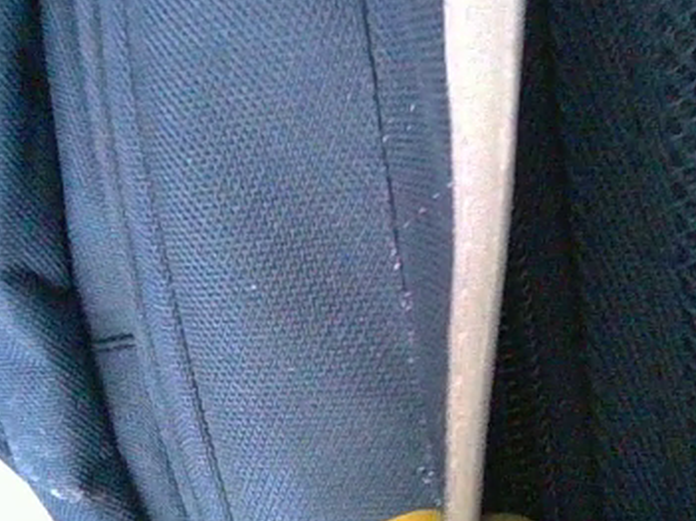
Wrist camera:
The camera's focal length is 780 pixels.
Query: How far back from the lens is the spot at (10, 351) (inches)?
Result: 6.2 inches, roughly.
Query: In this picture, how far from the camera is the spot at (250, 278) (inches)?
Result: 4.5 inches or so.
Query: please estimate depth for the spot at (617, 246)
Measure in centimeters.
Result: I'd say 9.0 centimeters.
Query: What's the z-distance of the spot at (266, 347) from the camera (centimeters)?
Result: That's 11.5 centimeters.
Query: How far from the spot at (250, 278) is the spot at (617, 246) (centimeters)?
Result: ~5.1 centimeters
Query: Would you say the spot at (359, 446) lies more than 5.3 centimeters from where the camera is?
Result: yes
